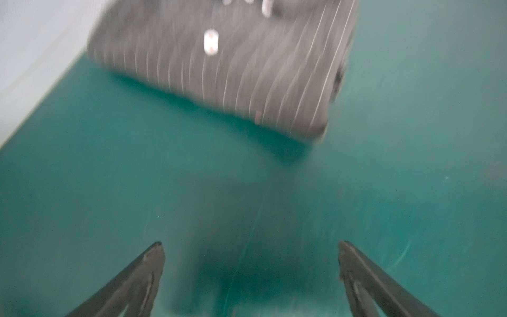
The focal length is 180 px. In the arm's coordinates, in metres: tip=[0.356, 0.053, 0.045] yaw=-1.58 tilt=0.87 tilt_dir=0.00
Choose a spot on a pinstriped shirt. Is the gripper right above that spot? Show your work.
Pinstriped shirt: pixel (219, 69)
Spot straight below the gripper: (250, 252)
Gap right in the picture ≈ -0.024 m
Gap up in the picture ≈ 0.126 m
Picture right, in the arm's axes = (cos(yaw), sin(yaw)) = (cos(-1.58), sin(-1.58)) = (-0.009, -1.000)
Picture up, in the arm's axes = (-sin(yaw), cos(yaw)) = (1.000, -0.009)
Move = gap right × picture right + gap up × picture up = -0.024 × (-0.009, -1.000) + 0.126 × (1.000, -0.009) = (0.126, 0.023) m
Target = tip + move = (0.356, 0.053) + (0.126, 0.023) = (0.482, 0.076) m
Length of the move = √(0.126² + 0.023²) = 0.128 m
Lined up (within 0.02 m)? 0.128 ≥ 0.02, so no
